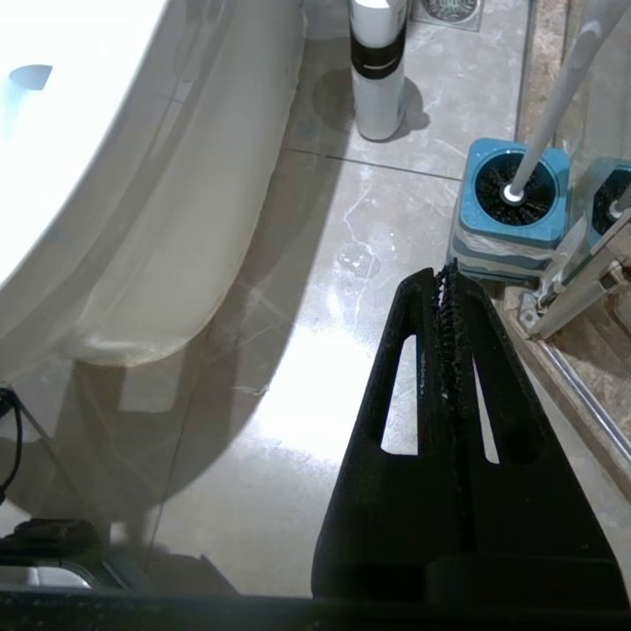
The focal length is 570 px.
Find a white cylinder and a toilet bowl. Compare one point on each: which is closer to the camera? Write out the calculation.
White cylinder: at (386, 88), depth ~ 62.4 cm
Toilet bowl: at (51, 132), depth ~ 29.4 cm
Compare the depths: 29.4 < 62.4
Answer: toilet bowl
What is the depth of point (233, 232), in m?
0.63
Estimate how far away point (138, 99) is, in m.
0.31
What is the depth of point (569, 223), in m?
0.51
